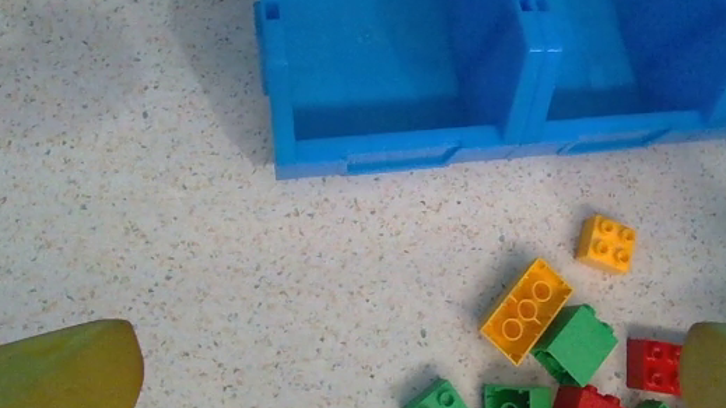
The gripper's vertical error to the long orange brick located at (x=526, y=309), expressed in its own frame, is 7.0 inches down.
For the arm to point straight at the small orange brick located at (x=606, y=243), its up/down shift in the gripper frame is 6.0 inches down.
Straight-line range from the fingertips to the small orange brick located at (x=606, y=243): 12.3 inches.
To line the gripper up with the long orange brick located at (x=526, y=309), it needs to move 3.0 inches right.
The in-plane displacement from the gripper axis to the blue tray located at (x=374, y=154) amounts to 0.8 inches left and 3.0 inches down.
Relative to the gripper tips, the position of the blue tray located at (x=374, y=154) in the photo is higher.
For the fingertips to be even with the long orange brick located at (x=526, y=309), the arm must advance 7.9 inches.
